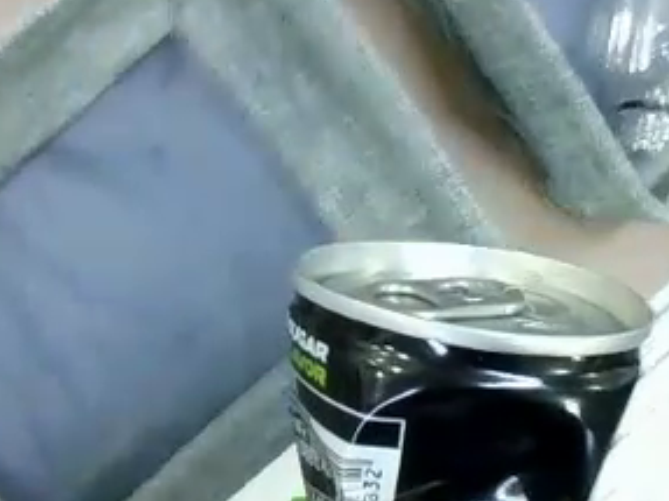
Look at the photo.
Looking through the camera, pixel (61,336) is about 39.5 centimetres away.
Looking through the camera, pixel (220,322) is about 41.1 centimetres away.
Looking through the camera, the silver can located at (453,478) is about 10.9 centimetres away.
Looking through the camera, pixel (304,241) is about 41.7 centimetres away.
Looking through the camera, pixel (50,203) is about 39.3 centimetres away.
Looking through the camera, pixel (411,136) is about 33.8 centimetres away.
